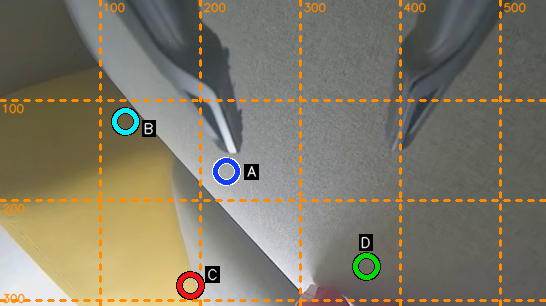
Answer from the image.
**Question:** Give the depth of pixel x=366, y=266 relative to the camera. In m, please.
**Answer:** 0.284m

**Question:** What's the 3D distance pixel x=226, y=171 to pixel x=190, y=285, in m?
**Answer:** 0.934m

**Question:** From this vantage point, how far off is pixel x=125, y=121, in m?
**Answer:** 0.818m

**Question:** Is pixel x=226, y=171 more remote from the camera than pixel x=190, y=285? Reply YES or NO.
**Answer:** NO

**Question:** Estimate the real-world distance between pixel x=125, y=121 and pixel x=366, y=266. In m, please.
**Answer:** 0.677m

